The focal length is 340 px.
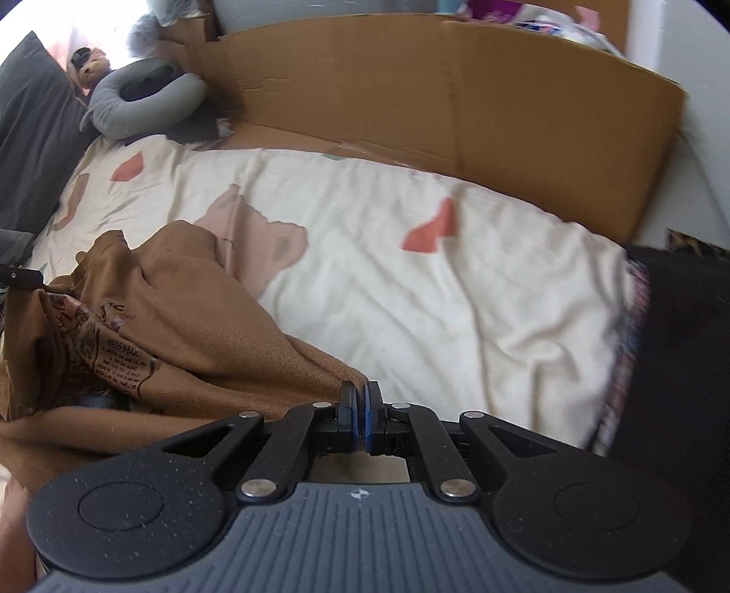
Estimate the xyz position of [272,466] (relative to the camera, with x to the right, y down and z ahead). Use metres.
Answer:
(-0.018, 0.032, 0.063)

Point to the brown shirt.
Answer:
[205, 327]

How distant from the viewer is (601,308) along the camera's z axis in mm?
235

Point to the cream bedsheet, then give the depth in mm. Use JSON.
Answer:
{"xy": [410, 310], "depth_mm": 279}

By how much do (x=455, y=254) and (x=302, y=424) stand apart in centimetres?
25.4

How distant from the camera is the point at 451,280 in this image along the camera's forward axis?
28.3 cm

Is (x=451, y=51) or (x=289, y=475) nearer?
(x=289, y=475)

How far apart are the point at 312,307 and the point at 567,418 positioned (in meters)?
0.224

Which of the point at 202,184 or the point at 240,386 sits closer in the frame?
the point at 240,386

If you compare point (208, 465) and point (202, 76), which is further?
point (202, 76)

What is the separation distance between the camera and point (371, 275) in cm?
30.8

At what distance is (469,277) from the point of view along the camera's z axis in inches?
11.36

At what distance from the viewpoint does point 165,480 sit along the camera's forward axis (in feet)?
0.173

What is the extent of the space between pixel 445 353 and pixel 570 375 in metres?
0.101

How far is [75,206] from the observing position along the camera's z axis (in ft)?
1.626

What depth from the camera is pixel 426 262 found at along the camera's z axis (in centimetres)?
30.4

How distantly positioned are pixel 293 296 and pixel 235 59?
0.525 m

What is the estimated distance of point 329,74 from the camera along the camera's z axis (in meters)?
0.402

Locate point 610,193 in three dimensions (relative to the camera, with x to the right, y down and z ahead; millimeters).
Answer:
(246, -115, 256)
